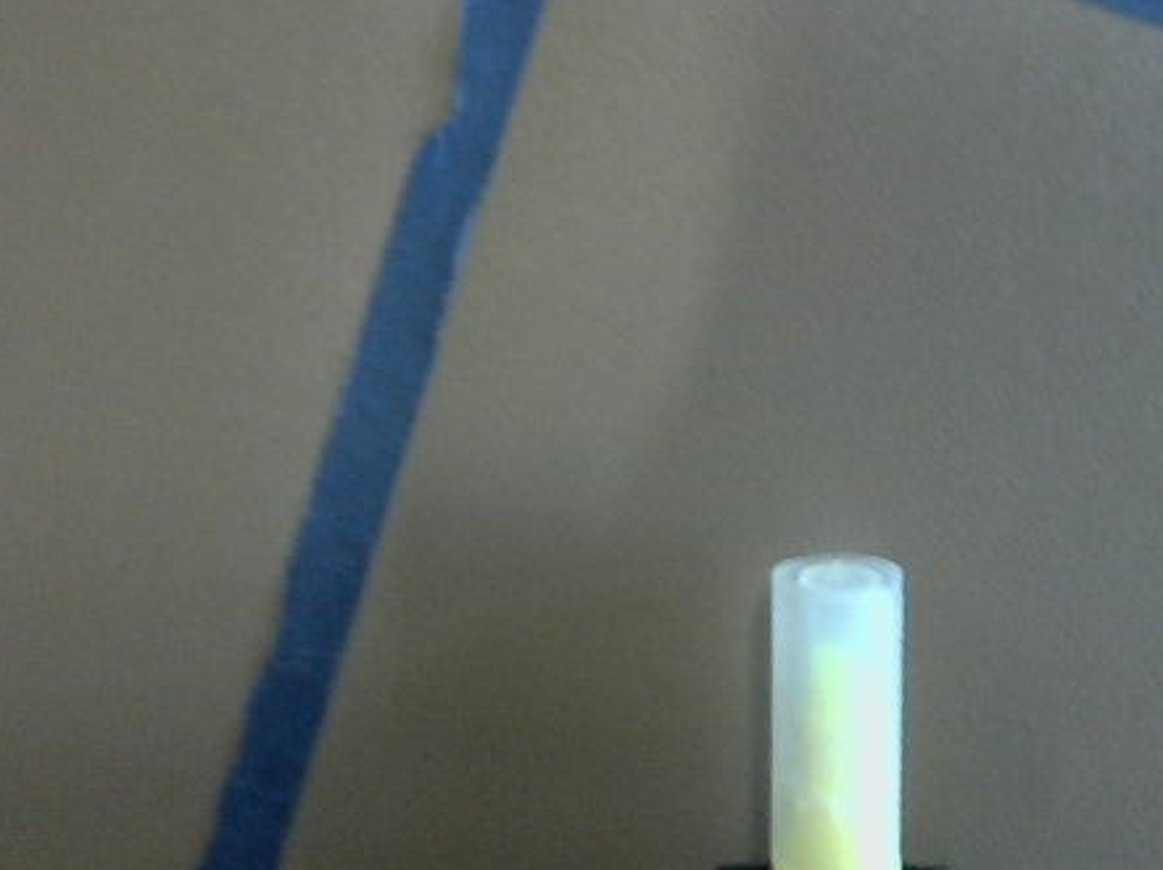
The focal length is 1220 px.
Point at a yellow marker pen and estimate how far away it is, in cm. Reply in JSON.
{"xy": [837, 607], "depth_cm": 14.0}
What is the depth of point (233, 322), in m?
0.155
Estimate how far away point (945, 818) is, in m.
0.160
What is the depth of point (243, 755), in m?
0.158
